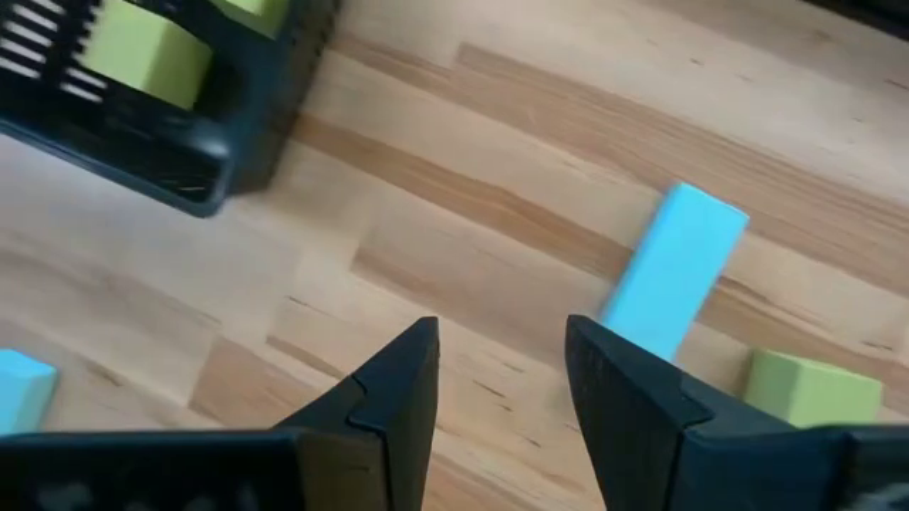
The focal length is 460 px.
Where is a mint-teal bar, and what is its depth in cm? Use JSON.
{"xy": [686, 247], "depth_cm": 18.4}
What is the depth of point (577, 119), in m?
0.205
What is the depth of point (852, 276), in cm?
19.5
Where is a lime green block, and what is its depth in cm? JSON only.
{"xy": [810, 392], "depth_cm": 16.6}
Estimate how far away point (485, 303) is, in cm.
20.7
